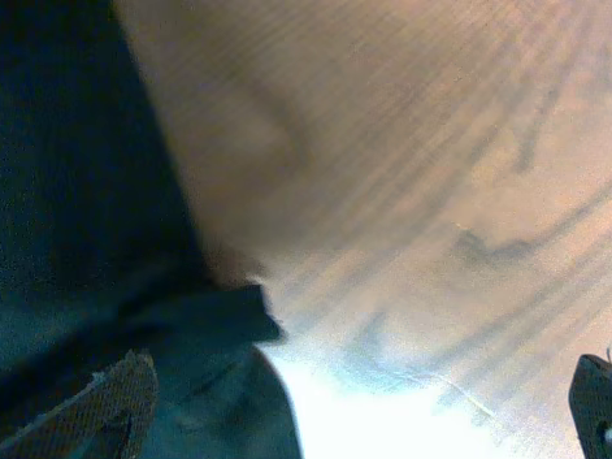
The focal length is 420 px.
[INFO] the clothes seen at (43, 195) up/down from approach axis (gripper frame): 0.02 meters up
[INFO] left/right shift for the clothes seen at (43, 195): 0.11 meters to the left
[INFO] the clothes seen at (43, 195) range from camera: 0.14 meters
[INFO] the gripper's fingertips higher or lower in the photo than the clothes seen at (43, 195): lower
